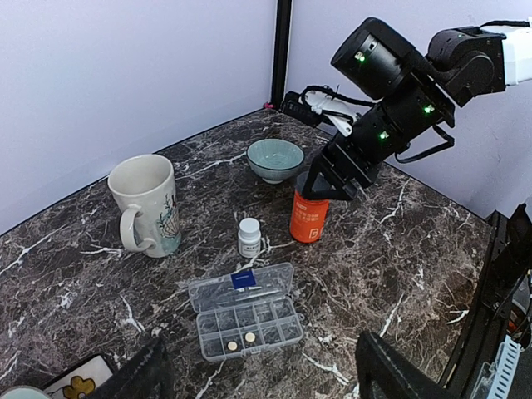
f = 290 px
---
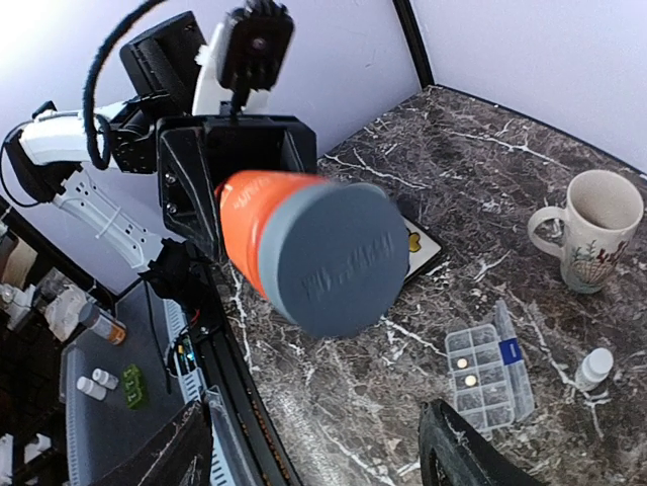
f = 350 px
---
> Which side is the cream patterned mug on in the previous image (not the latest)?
left
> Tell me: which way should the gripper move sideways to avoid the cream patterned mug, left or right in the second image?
left
